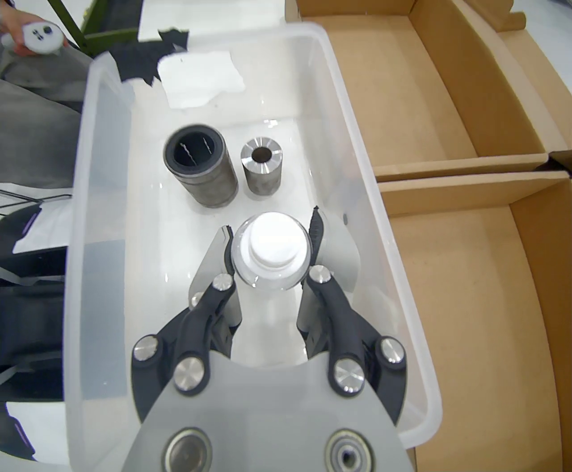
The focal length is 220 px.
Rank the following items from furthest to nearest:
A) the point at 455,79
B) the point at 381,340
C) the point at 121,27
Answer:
the point at 121,27, the point at 455,79, the point at 381,340

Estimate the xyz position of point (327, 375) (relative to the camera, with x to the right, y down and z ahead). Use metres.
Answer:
(0.013, 0.042, 0.058)

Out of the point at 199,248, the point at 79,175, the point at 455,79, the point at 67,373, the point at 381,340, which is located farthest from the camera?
the point at 455,79

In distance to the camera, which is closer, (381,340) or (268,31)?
(381,340)

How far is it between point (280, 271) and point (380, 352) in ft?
0.165

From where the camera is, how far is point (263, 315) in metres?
0.207

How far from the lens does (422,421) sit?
102 mm

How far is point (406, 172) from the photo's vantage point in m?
0.172

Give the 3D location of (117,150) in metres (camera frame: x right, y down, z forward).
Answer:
(-0.154, -0.072, 0.197)

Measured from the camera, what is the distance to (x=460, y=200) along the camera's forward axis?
20.3cm

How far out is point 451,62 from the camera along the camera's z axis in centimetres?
26.4

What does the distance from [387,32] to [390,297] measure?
39.8 centimetres

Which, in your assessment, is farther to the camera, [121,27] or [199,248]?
[121,27]

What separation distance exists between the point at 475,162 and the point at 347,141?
0.407ft

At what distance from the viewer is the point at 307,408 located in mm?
51

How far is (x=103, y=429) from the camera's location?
4.71 inches

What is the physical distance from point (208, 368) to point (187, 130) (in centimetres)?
18.1

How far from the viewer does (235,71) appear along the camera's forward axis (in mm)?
197

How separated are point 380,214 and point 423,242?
0.133 meters

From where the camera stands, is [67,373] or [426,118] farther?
[426,118]

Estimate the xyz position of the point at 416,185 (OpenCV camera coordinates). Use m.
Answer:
(0.110, -0.033, 0.167)

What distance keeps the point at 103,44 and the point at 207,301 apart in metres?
0.786

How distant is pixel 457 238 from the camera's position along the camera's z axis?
0.224m
